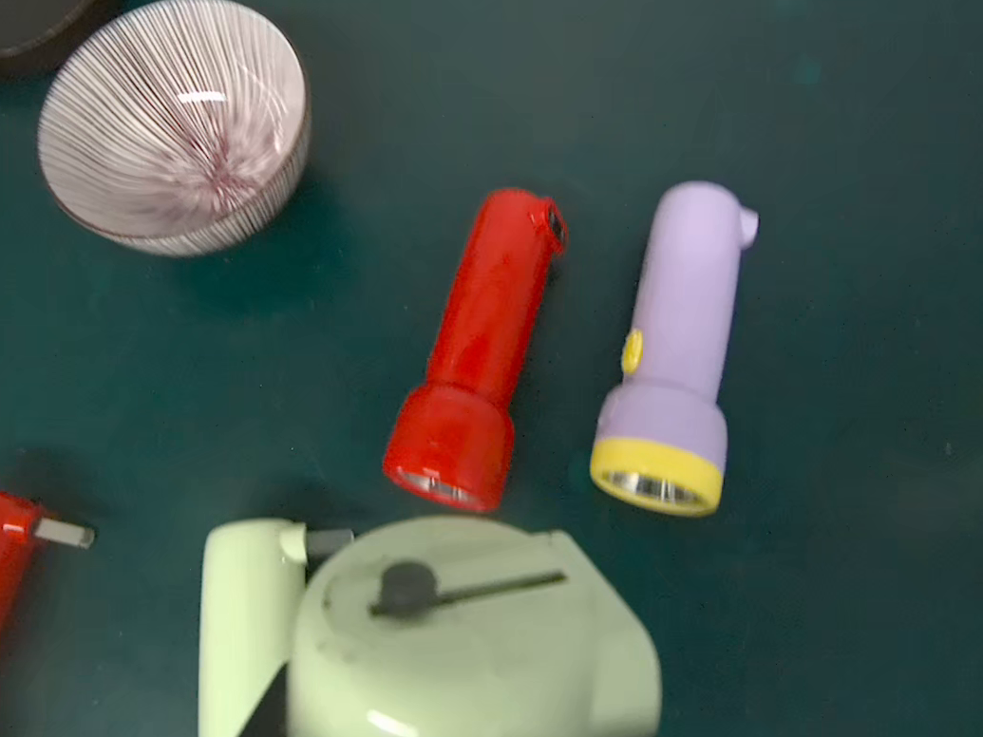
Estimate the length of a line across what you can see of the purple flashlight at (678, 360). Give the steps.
Actual size ≈ 12.7 cm
Opposite edges: (649, 508), (714, 184)
Apparent size = √((714 - 649)² + (508 - 184)²) = 330 px
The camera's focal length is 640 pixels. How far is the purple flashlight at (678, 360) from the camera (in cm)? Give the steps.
Distance = focal length × actual size / apparent size = 640 × 12.7 / 330 = 24.6 cm
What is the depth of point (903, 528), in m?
0.249
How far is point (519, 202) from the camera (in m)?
0.270
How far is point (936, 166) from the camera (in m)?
0.303
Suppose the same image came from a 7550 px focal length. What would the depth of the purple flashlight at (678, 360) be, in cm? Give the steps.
Distance = focal length × actual size / apparent size = 7550 × 12.7 / 330 = 290.6 cm
